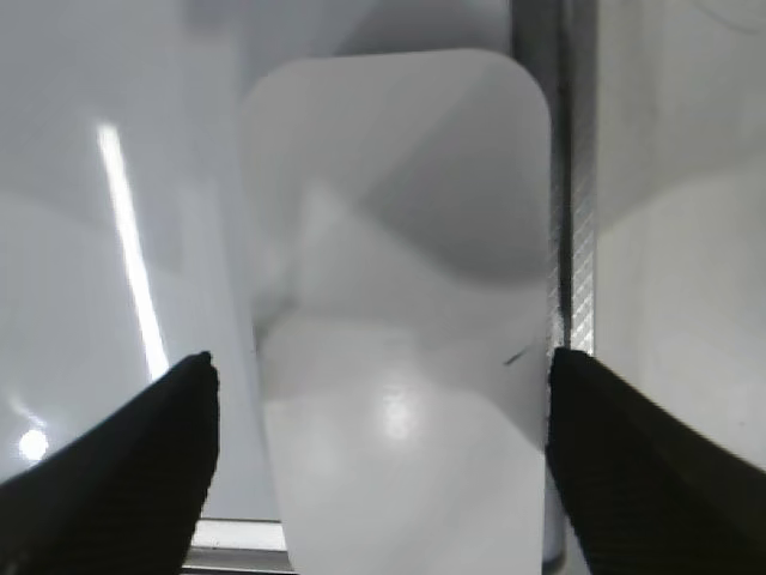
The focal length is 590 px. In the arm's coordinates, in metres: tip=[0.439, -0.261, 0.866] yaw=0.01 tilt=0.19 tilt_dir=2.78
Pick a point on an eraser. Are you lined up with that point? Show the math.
Eraser: at (395, 300)
Spot straight below the gripper: (380, 387)
Gap right in the image ≈ 0.003 m
Gap up in the image ≈ 0.019 m
Image right, in the arm's axes = (cos(yaw), sin(yaw)) = (cos(0.01), sin(0.01)) = (1.000, 0.010)
Image up, in the arm's axes = (-sin(yaw), cos(yaw)) = (-0.010, 1.000)
Move = gap right · image right + gap up · image up = 0.003 · (1.000, 0.010) + 0.019 · (-0.010, 1.000) = (0.003, 0.019) m
Goal = tip + move = (0.439, -0.261) + (0.003, 0.019) = (0.442, -0.242) m
Length of the move = √(0.003² + 0.019²) = 0.019 m
Lined up (within 0.02 m)? 0.019 < 0.02, so yes
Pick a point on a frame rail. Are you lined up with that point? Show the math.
Frame rail: at (570, 179)
Spot straight below the gripper: (380, 387)
Gap right in the image ≈ 0.039 m
Gap up in the image ≈ 0.037 m
Image right, in the arm's axes = (cos(yaw), sin(yaw)) = (cos(0.01), sin(0.01)) = (1.000, 0.010)
Image up, in the arm's axes = (-sin(yaw), cos(yaw)) = (-0.010, 1.000)
Move = gap right · image right + gap up · image up = 0.039 · (1.000, 0.010) + 0.037 · (-0.010, 1.000) = (0.039, 0.037) m
Goal = tip + move = (0.439, -0.261) + (0.039, 0.037) = (0.478, -0.224) m
Length of the move = √(0.039² + 0.037²) = 0.054 m
Lined up (within 0.02 m)? 0.054 ≥ 0.02, so no
